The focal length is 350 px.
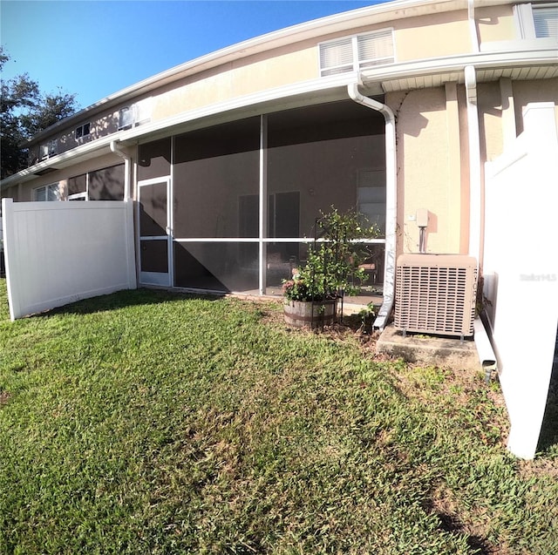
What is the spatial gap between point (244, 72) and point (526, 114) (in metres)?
5.47

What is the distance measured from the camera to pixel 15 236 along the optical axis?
5.11 meters

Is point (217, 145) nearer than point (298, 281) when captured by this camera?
No

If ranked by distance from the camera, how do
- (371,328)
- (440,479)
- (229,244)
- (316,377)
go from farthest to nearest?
(229,244) > (371,328) > (316,377) > (440,479)

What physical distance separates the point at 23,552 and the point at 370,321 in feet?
12.3

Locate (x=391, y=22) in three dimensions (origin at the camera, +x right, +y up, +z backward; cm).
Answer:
(165, 372, -512)

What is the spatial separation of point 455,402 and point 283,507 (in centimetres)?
159

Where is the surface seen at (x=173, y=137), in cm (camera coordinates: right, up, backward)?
(-199, 265, -664)

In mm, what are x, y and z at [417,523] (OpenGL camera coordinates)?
(671, -1195, -1708)

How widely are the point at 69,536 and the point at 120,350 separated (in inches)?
84.0

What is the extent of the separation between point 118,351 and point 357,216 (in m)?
3.50

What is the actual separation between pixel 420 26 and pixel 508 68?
1582mm

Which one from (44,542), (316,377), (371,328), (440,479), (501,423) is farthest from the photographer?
(371,328)

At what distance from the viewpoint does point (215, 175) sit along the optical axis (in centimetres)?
622

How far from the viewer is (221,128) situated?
603 centimetres

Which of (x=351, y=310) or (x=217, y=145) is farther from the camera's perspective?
(x=217, y=145)

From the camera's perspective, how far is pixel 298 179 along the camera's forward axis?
5.45 metres

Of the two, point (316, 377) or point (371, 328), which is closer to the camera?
point (316, 377)

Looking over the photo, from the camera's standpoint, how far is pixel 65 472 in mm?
2064

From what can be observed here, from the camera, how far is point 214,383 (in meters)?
2.94

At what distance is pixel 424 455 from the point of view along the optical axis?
2158 millimetres

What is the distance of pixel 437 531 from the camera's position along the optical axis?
168 centimetres

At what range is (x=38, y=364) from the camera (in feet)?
11.4
